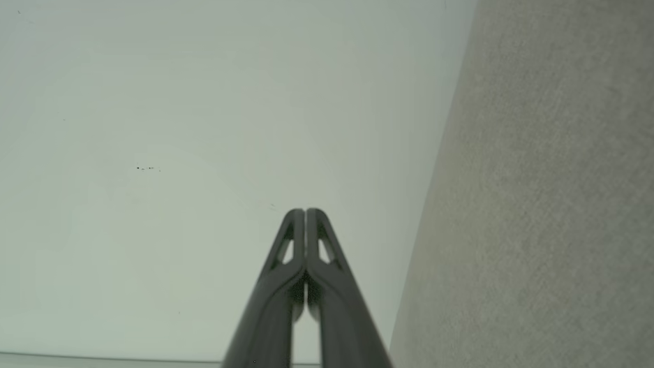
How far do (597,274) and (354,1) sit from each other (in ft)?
1.548

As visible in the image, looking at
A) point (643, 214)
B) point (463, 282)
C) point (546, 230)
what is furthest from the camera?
point (463, 282)

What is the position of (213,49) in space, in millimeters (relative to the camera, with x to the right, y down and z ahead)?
(-183, -217, 547)

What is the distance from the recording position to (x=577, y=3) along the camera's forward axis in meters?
0.192

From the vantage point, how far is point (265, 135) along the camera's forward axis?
621 millimetres

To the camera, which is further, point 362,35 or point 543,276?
point 362,35

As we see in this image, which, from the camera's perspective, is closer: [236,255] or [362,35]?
[362,35]

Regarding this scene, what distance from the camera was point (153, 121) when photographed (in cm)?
59.0

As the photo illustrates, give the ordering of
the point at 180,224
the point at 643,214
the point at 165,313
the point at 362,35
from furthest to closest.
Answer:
the point at 165,313
the point at 180,224
the point at 362,35
the point at 643,214

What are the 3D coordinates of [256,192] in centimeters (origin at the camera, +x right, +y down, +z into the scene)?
(-13.7, 1.6, 65.5)

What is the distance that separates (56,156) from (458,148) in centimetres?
68.3

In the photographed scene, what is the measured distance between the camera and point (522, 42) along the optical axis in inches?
9.47

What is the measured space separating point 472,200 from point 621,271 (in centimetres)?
14.9

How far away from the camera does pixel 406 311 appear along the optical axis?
50.2cm

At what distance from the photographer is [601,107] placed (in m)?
0.175

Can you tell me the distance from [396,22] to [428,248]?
0.339 metres

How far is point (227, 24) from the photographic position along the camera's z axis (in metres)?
0.528

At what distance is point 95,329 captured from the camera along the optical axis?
0.811 meters

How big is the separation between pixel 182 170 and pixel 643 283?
24.65 inches

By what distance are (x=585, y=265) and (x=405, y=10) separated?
453mm

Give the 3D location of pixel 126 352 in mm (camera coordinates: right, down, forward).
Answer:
(-529, 447, 837)

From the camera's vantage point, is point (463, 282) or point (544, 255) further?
point (463, 282)

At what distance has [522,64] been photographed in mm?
241
